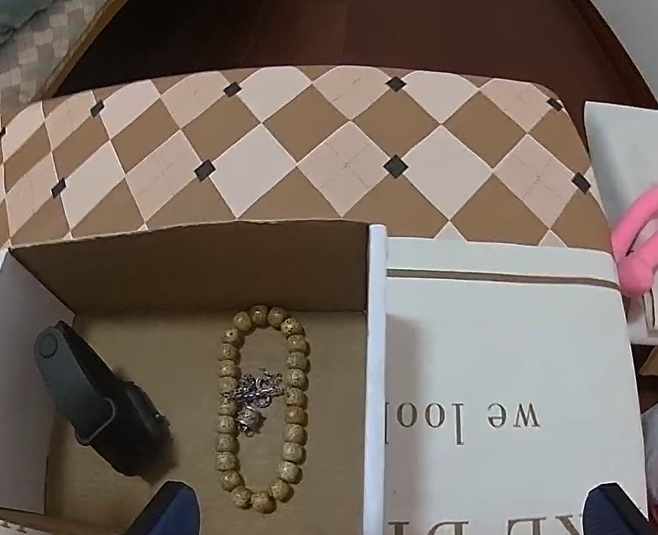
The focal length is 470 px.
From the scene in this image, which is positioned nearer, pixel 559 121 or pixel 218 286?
pixel 218 286

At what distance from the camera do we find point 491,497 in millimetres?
182

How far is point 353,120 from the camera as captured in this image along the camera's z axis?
30.9 cm

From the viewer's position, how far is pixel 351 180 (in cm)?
28.1

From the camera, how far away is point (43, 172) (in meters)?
0.320

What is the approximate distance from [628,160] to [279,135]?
1.863ft

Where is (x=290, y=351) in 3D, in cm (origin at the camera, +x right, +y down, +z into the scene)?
(-1.9, 3.9, 22.0)

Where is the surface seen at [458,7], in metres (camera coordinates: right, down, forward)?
(0.357, -0.811, 1.244)

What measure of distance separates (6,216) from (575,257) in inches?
15.58

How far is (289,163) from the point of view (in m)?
0.292

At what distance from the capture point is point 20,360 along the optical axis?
0.640ft

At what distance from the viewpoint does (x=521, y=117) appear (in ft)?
1.004

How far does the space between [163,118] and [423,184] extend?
20.0 centimetres

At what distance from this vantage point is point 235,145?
0.305m

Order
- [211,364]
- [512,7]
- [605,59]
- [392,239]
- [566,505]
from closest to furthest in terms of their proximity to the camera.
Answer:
[566,505], [211,364], [392,239], [605,59], [512,7]

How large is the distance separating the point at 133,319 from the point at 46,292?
0.173ft

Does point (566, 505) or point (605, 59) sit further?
point (605, 59)

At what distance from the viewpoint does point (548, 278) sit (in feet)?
0.782

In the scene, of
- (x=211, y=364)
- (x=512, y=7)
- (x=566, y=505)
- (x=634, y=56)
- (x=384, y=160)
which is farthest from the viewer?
(x=512, y=7)

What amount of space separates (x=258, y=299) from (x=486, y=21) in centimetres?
131.7

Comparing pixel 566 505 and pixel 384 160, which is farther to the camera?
pixel 384 160

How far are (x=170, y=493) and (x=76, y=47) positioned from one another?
26.62 inches

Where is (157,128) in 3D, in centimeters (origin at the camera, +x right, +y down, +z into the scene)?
(-12.7, -10.6, 32.5)
